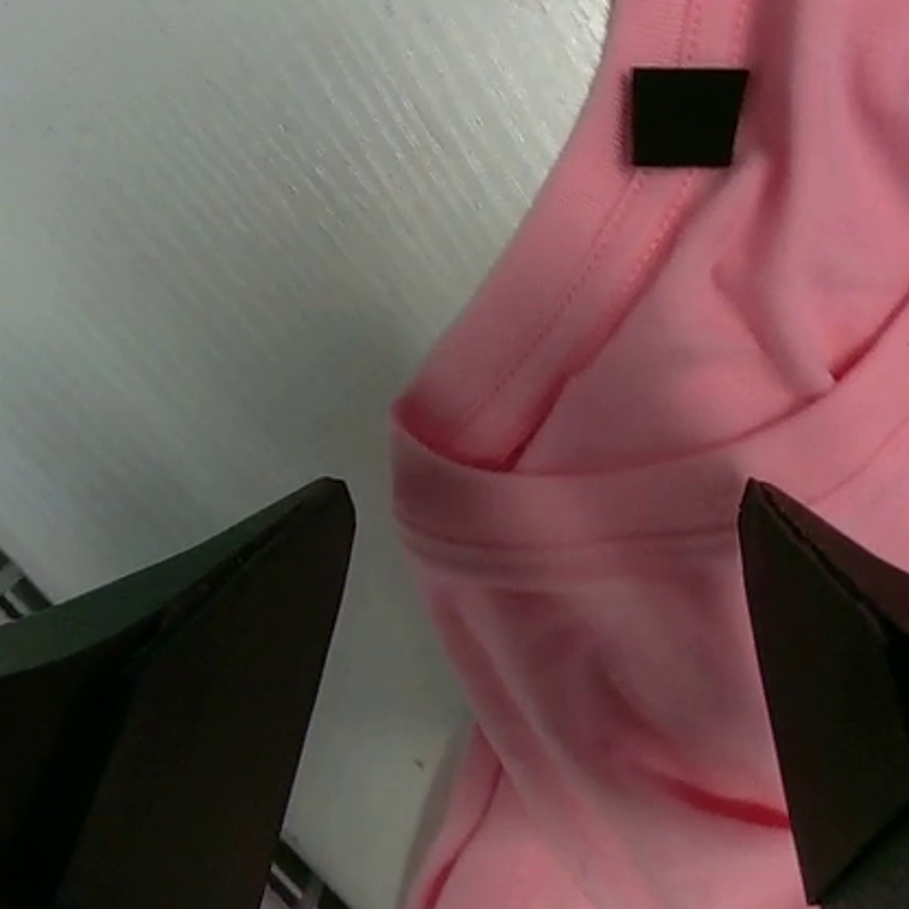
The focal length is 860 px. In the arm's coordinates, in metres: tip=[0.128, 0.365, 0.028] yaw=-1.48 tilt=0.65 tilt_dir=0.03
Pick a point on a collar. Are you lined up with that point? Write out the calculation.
Collar: pixel (623, 510)
Spot straight below the gripper: (543, 491)
Gap right in the picture ≈ 0.015 m
Gap up in the picture ≈ -0.003 m
Picture right, in the arm's axes = (cos(yaw), sin(yaw)) = (cos(-1.48), sin(-1.48)) = (0.091, -0.996)
Picture up, in the arm's axes = (-sin(yaw), cos(yaw)) = (0.996, 0.091)
Move = gap right × picture right + gap up × picture up = 0.015 × (0.091, -0.996) + (-0.003) × (0.996, 0.091) = (-0.002, -0.015) m
Target = tip + move = (0.128, 0.365) + (-0.002, -0.015) = (0.126, 0.350) m
Distance to move = √((-0.002)² + (-0.015)²) = 0.015 m
Lined up (within 0.02 m)? 0.015 < 0.02, so yes
